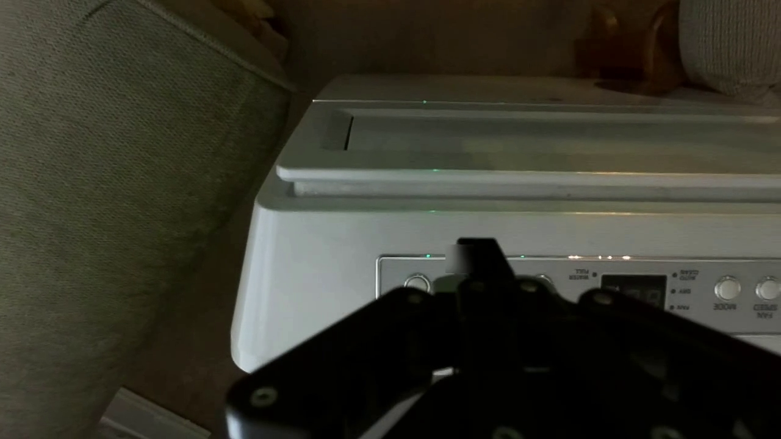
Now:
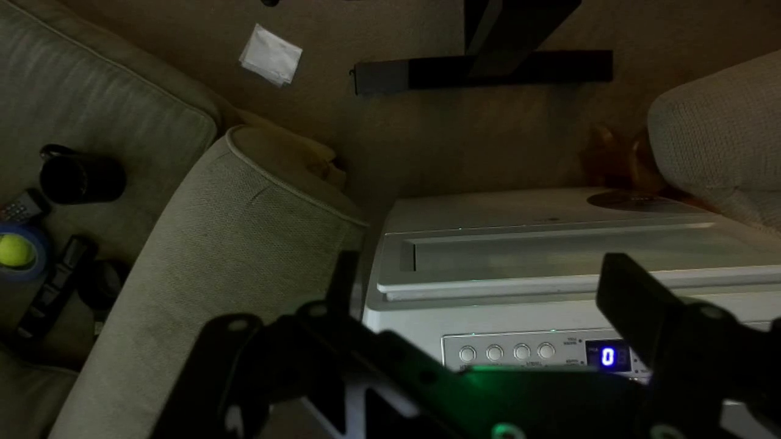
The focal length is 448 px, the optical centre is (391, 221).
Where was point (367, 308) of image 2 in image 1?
[258, 206]
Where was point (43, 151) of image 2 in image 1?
out of view
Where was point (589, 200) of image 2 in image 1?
[597, 84]
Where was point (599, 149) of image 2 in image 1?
[599, 37]
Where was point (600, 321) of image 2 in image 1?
[628, 246]
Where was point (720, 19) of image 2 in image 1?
out of view
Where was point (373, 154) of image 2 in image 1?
[322, 18]
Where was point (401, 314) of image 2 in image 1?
[314, 218]
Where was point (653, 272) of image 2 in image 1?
[722, 174]
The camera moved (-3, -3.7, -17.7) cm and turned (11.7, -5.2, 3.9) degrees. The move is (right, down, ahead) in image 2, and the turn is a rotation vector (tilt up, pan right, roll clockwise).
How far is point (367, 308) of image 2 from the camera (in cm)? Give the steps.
Match in image 1: (258, 206)
Lens distortion: small
With the camera's turn undone = (258, 206) rotated by (-11.7, 5.2, -3.9) degrees = (302, 305)
Shift in x = 302 - 367 = -65 px
Pixels from centre = 302 - 391 = -89 px
Depth = (focal length * move right - pixels from centre * move ahead) / shift = (448 * (-3) - (-89) * (-17.7)) / (-65) = (-1344 - 1575.3) / (-65) = -2919.3 / (-65) = 44.9 cm
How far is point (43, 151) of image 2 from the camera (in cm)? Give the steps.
Match in image 1: out of view, so can't triangulate
Estimated depth ~ 77.8 cm
